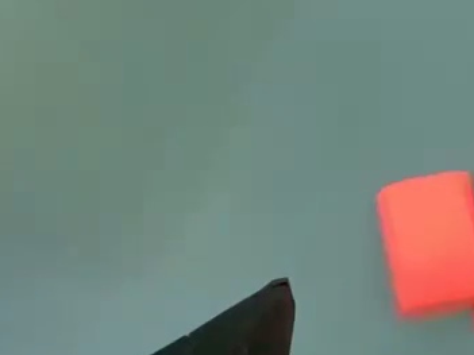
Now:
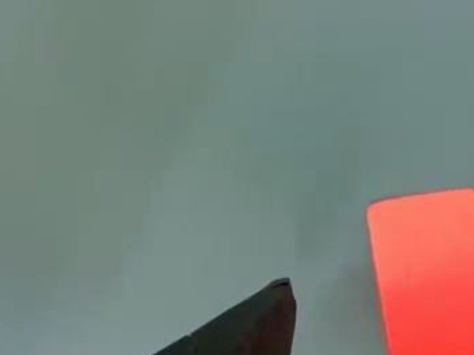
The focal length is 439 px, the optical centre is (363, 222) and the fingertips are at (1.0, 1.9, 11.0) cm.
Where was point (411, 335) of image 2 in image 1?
[416, 297]
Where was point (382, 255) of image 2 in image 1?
[393, 230]
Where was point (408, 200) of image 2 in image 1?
[414, 181]
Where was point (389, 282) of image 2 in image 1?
[398, 253]
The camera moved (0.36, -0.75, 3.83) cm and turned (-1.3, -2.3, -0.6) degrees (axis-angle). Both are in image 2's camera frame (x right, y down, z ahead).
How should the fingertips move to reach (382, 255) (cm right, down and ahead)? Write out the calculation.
Match in image 1: (393, 230)
Lens distortion: small
Corrected for the turn = (393, 230) rotated by (1.3, 2.3, 0.6) degrees = (411, 220)
Shift in y = 220 − 255 = -35 px
Pixels from centre = 220 − 222 = -2 px
Depth = (focal length × move down − pixels from centre × move ahead) / shift = (439 × (-0.75) − (-2) × 3.83) / (-35) = (-329.25 − (-7.66)) / (-35) = -321.59 / (-35) = 9.2 cm
Right of the camera = (x − centre x) × depth / focal length = (382 − 363) × 9.2 / 439 = 0.4 cm
Down from the camera = (y − centre y) × depth / focal length = (255 − 222) × 9.2 / 439 = 0.7 cm
From the fingertips = (right, down, depth) − fingertips = (0.4, 0.7, 9.2) − (1.0, 1.9, 11.0) = (-0.6, -1.2, -1.8) cm
Would closing now pinch that exact spot? maybe
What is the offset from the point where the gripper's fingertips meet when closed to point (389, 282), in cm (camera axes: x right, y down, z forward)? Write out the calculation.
Match in image 1: (398, 253)
Lens distortion: small
Corrected for the turn = (398, 253) rotated by (1.3, 2.3, 0.6) degrees = (415, 244)
Shift in y = 244 − 282 = -38 px
Pixels from centre = 244 − 222 = 22 px
Depth = (focal length × move down − pixels from centre × move ahead) / shift = (439 × (-0.75) − 22 × 3.83) / (-38) = (-329.25 − 84.26) / (-38) = -413.51 / (-38) = 10.9 cm
Right of the camera = (x − centre x) × depth / focal length = (389 − 363) × 10.9 / 439 = 0.6 cm
Down from the camera = (y − centre y) × depth / focal length = (282 − 222) × 10.9 / 439 = 1.5 cm
From the fingertips = (right, down, depth) − fingertips = (0.6, 1.5, 10.9) − (1.0, 1.9, 11.0) = (-0.4, -0.4, -0.1) cm
Would closing now pinch that exact spot? yes
